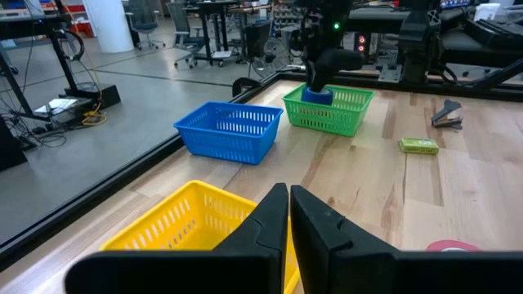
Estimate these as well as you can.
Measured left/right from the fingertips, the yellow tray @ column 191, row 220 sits 92 mm to the left.
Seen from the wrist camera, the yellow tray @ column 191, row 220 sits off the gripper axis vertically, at 123 mm down.
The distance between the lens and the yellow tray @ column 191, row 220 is 299 mm.
